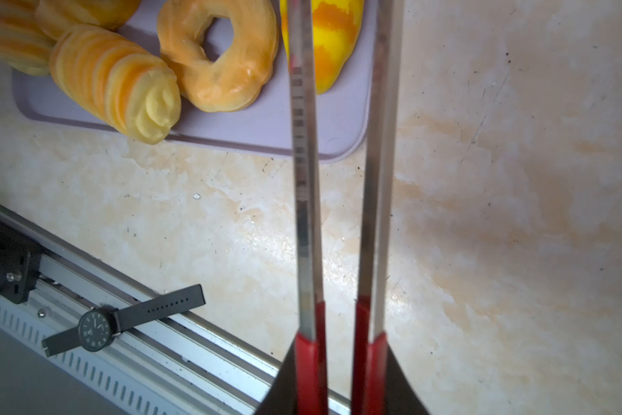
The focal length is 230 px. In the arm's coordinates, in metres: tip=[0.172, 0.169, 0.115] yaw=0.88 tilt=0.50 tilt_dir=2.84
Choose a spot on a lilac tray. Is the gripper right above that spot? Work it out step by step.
Lilac tray: pixel (254, 131)
Going straight down, the gripper lands at: (361, 264)
Offset right in the image ≈ -0.093 m
Offset up in the image ≈ 0.108 m
Image right, in the arm's axes = (cos(yaw), sin(yaw)) = (cos(0.88), sin(0.88)) = (0.637, 0.771)
Image up, in the arm's axes = (-sin(yaw), cos(yaw)) = (-0.771, 0.637)
Move = offset right × image right + offset up × image up = -0.093 × (0.637, 0.771) + 0.108 × (-0.771, 0.637) = (-0.143, -0.003) m
New position = tip + move = (0.172, 0.169) + (-0.143, -0.003) = (0.029, 0.166) m
Distance to move = √((-0.143)² + (-0.003)²) = 0.143 m
Lined up (within 0.02 m)? 0.143 ≥ 0.02, so no
